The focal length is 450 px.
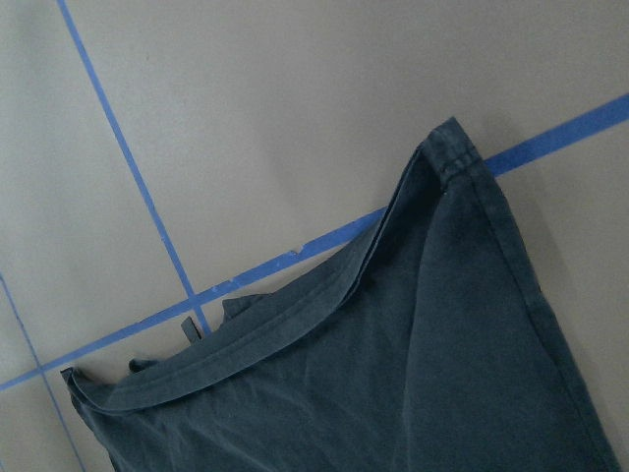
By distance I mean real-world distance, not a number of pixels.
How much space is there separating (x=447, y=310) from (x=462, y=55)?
128 millimetres

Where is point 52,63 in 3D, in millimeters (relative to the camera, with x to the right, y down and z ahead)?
(-250, -162, 430)

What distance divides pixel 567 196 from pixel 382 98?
4.15 inches

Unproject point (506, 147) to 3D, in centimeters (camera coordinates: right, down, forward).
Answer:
(9.2, -4.2, 21.9)

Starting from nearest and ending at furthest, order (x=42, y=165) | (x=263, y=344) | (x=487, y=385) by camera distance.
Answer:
(x=487, y=385), (x=263, y=344), (x=42, y=165)

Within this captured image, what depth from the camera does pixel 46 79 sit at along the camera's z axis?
44.2cm

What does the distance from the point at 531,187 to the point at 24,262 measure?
1.939ft

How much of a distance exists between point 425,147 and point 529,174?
0.050 meters

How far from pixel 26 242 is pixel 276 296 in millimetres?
407

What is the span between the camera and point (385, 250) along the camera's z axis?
0.844 ft

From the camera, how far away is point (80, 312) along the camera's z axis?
1.685ft

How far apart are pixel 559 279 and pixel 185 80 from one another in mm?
277

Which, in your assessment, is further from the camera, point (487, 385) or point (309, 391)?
point (309, 391)

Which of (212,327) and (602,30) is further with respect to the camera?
(212,327)

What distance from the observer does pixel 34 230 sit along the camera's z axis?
1.751 ft

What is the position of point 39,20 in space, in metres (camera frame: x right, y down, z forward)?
(-0.260, -0.202, 0.426)

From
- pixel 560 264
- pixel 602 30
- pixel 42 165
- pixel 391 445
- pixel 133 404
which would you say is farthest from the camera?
pixel 42 165

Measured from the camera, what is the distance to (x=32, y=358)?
63.0 cm

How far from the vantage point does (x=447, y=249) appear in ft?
0.756

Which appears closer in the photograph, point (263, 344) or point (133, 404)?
point (263, 344)

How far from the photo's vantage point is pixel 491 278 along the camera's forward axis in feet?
0.740

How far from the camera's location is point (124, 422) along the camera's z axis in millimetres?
478

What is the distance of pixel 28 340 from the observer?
623 mm
